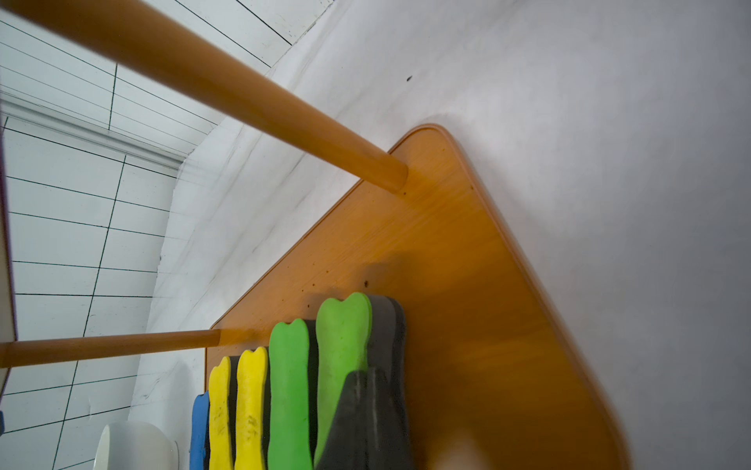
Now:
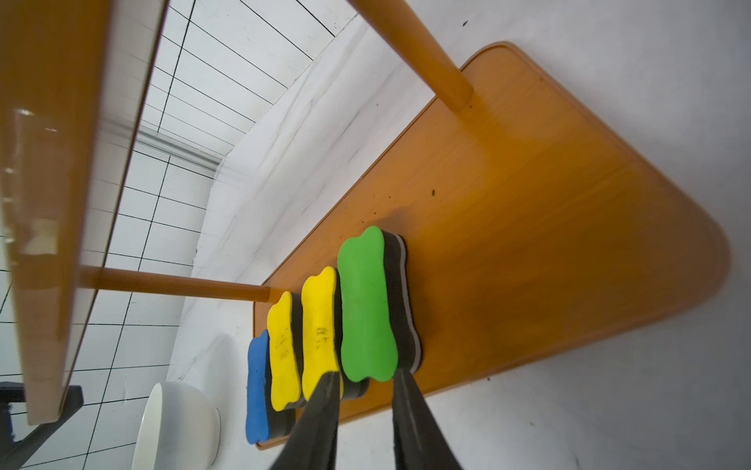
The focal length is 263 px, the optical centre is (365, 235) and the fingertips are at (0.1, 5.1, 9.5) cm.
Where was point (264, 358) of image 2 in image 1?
[204, 425]
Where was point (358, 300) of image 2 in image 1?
[284, 402]
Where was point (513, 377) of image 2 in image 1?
out of view
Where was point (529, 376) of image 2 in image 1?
out of view
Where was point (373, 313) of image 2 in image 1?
[295, 426]
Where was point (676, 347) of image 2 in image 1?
out of view
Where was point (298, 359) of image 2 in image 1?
[232, 443]
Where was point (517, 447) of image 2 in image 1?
out of view
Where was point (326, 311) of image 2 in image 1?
[256, 400]
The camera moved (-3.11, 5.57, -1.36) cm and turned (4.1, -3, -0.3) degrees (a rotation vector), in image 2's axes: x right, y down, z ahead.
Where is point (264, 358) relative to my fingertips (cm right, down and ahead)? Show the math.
In image 1: (204, 425)
Lens distortion: small
Corrected for the turn = (204, 425) rotated by (-4.1, 3, 0.3) degrees = (213, 448)
Parallax in y = 448 - 358 = 90 px
Pixels from centre = 448 - 235 = 213 px
Depth = (focal length * move down - pixels from centre * move ahead) / parallax = (263 * 5.57 - 213 * (-1.36)) / 90 = (1464.91 - (-289.68)) / 90 = 1754.59 / 90 = 19.5 cm
Right of the camera: about -7.5 cm
Down from the camera: about 8.4 cm
Offset = (right, down, depth) - fingertips = (-7.5, 8.4, 19.5) - (0.1, 5.1, 9.5) = (-7.6, 3.3, 10.0) cm
Between the fingers? no
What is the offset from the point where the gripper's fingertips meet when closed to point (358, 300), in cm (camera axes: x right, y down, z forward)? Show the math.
In image 1: (284, 402)
Lens distortion: small
Corrected for the turn = (284, 402) rotated by (-4.1, 3, 0.3) degrees = (294, 426)
Parallax in y = 426 - 300 = 126 px
Pixels from centre = 426 - 235 = 191 px
Depth = (focal length * move down - pixels from centre * move ahead) / parallax = (263 * 5.57 - 191 * (-1.36)) / 126 = (1464.91 - (-259.76)) / 126 = 1724.67 / 126 = 13.7 cm
Right of the camera: about -0.4 cm
Down from the camera: about 3.2 cm
Offset = (right, down, depth) - fingertips = (-0.4, 3.2, 13.7) - (0.1, 5.1, 9.5) = (-0.5, -1.9, 4.2) cm
Between the fingers? no
